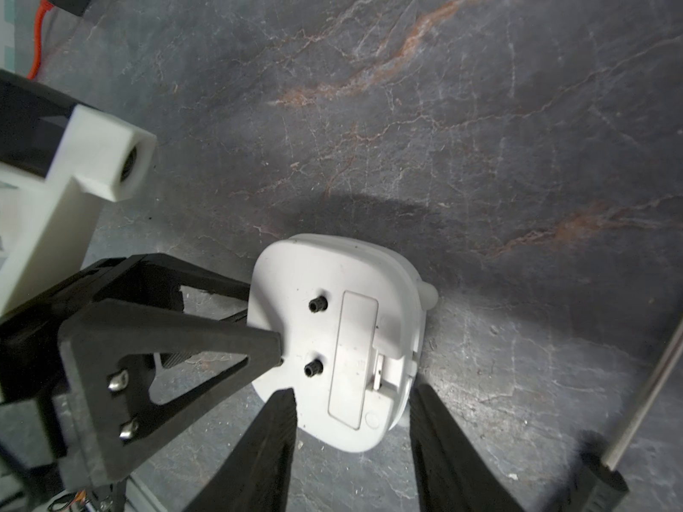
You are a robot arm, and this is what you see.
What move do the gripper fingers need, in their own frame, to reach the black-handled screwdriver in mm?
Right: 94 mm / down: 38 mm / back: 2 mm.
